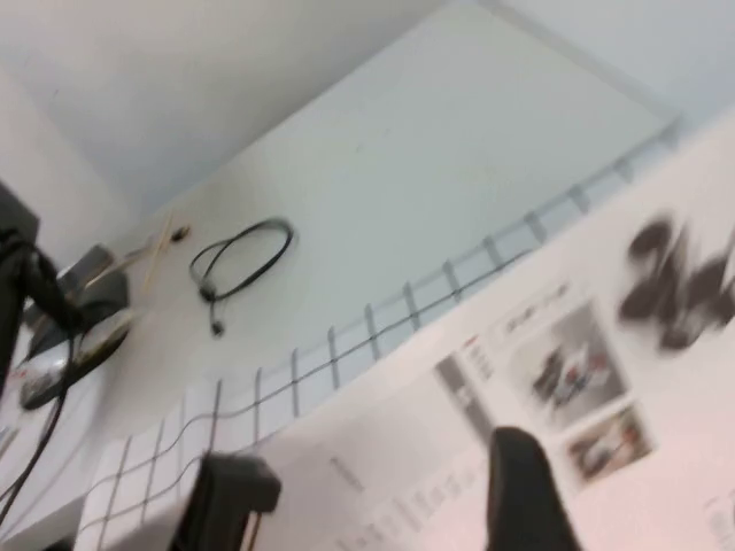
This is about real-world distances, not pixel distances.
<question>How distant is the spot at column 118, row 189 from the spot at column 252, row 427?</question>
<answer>Looks like 60.1 centimeters.</answer>
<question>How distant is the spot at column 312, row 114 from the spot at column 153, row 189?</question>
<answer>Looks like 27.2 centimeters.</answer>
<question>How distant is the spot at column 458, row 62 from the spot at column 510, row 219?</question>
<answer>Looks like 32.7 centimeters.</answer>
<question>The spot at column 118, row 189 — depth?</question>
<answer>Close to 100.6 centimeters.</answer>
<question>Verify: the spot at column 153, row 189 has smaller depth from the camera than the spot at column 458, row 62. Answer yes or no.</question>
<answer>No</answer>
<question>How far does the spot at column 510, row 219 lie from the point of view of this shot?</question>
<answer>54.1 centimeters.</answer>
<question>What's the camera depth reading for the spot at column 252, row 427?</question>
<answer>Approximately 53.0 centimeters.</answer>
